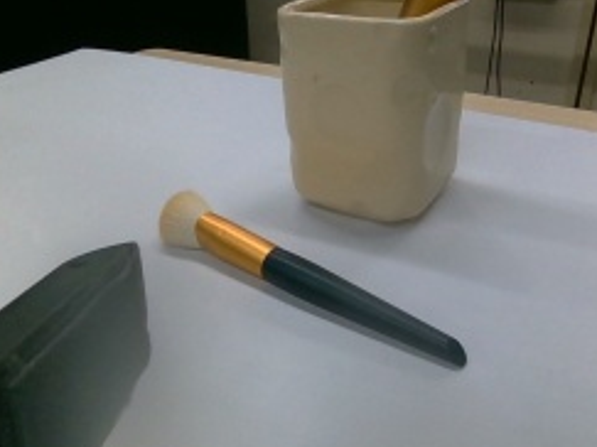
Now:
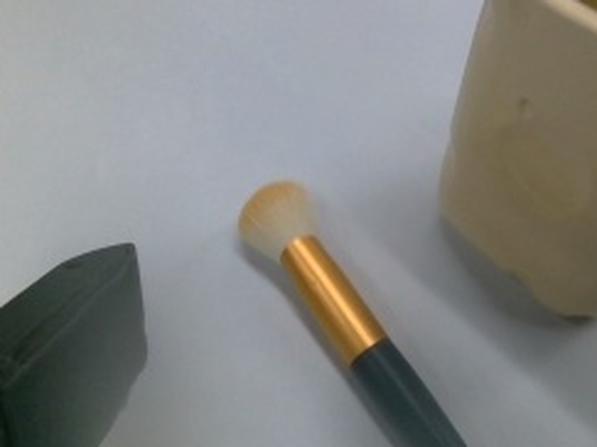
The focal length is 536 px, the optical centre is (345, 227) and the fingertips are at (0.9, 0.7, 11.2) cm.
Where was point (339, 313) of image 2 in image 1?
[240, 243]
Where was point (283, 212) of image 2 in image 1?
[189, 204]
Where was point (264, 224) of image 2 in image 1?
[177, 219]
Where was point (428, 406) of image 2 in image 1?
[321, 272]
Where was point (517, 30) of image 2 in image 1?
[298, 38]
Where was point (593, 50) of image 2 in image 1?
[335, 28]
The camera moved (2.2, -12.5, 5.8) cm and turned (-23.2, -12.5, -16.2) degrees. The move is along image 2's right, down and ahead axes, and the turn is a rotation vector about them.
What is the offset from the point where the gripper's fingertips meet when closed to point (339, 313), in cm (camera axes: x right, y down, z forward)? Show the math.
Match in image 1: (240, 243)
Lens distortion: small
With the camera's turn undone = (240, 243) rotated by (23.2, 12.5, 16.2) degrees = (387, 4)
Parallax in y = 4 - 313 = -309 px
Pixels from centre = 4 - 227 = -223 px
Depth = (focal length * move down - pixels from centre * move ahead) / parallax = (536 * (-12.5) - (-223) * 5.8) / (-309) = (-6700 - (-1293.4)) / (-309) = -5406.6 / (-309) = 17.5 cm
Right of the camera = (x - centre x) * depth / focal length = (339 - 345) * 17.5 / 536 = -0.2 cm
Down from the camera = (y - centre y) * depth / focal length = (313 - 227) * 17.5 / 536 = 2.8 cm
Offset = (right, down, depth) - fingertips = (-0.2, 2.8, 17.5) - (0.9, 0.7, 11.2) = (-1.1, 2.1, 6.3) cm
Would the fingertips close on that exact spot? no
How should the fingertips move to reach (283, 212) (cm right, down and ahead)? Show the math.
Match in image 1: (189, 204)
Lens distortion: small
With the camera's turn undone = (189, 204) rotated by (23.2, 12.5, 16.2) degrees = (345, -54)
Parallax in y = -54 - 212 = -266 px
Pixels from centre = -54 - 227 = -281 px
Depth = (focal length * move down - pixels from centre * move ahead) / parallax = (536 * (-12.5) - (-281) * 5.8) / (-266) = (-6700 - (-1629.8)) / (-266) = -5070.2 / (-266) = 19.1 cm
Right of the camera = (x - centre x) * depth / focal length = (283 - 345) * 19.1 / 536 = -2.2 cm
Down from the camera = (y - centre y) * depth / focal length = (212 - 227) * 19.1 / 536 = -0.5 cm
Offset = (right, down, depth) - fingertips = (-2.2, -0.5, 19.1) - (0.9, 0.7, 11.2) = (-3.1, -1.2, 7.9) cm
Would the fingertips close on that exact spot? no
